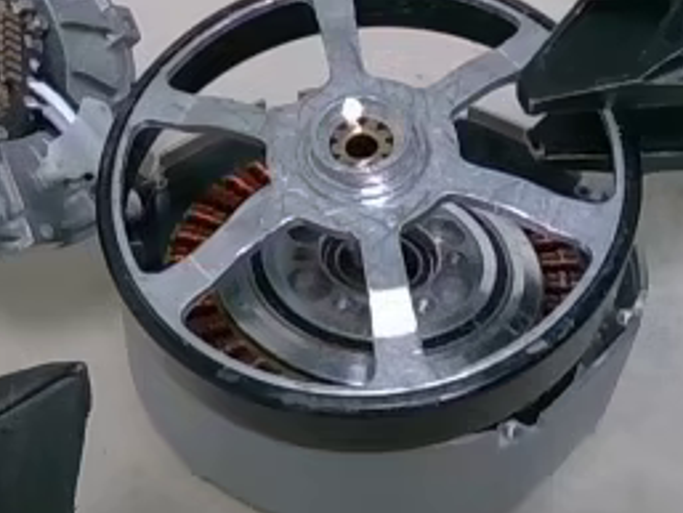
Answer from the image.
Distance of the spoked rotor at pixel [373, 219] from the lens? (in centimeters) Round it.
15 centimeters.

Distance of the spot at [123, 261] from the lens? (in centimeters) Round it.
15 centimeters.

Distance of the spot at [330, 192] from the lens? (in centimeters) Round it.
15 centimeters.

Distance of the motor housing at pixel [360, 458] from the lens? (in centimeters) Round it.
15 centimeters.

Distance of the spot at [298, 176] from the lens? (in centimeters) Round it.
15 centimeters.

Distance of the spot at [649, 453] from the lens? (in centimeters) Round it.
19 centimeters.

